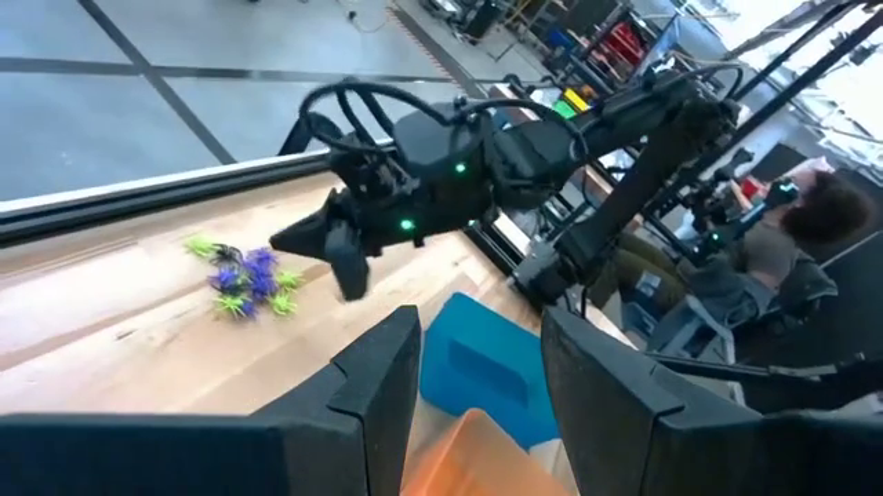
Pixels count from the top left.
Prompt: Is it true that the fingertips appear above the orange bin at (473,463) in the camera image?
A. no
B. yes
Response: B

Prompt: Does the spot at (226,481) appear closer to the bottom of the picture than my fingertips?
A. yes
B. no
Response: A

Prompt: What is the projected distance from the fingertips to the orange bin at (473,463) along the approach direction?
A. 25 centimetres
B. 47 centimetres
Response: A

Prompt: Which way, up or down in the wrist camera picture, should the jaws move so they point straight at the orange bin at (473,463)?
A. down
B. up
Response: A

